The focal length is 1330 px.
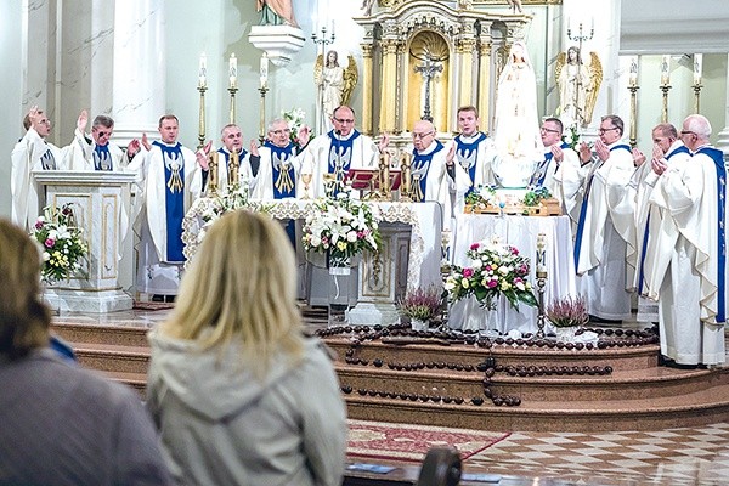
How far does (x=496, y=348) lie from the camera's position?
28.9 feet

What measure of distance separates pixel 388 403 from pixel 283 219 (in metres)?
2.68

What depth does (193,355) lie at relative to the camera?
2.68 metres

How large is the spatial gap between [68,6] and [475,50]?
15.2ft

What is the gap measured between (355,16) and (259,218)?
11229mm

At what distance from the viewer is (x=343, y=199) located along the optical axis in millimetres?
9805

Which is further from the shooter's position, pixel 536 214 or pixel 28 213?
pixel 28 213

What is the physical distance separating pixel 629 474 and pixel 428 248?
351cm

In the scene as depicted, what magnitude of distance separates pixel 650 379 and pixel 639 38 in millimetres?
8003

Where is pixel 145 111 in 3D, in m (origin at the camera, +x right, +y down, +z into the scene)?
(-2.28, -1.37, 13.78)

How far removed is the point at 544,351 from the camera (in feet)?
28.4

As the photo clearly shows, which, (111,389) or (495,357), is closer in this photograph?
(111,389)

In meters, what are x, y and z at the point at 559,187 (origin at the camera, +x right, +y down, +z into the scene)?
(1.61, -0.46, 10.97)

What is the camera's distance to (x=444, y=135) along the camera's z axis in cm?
1315

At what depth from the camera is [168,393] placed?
2736 millimetres

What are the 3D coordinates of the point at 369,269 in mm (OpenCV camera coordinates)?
(42, 198, 10070)

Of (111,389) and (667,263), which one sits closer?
(111,389)

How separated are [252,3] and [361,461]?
11250 mm

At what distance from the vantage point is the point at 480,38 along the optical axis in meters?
13.1

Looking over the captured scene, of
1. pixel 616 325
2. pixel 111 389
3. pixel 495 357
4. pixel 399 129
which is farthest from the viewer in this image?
pixel 399 129

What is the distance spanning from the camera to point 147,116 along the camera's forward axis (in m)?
13.8

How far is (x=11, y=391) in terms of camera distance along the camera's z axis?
2428 millimetres

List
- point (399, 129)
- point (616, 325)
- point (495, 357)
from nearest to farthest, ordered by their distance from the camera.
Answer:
point (495, 357), point (616, 325), point (399, 129)
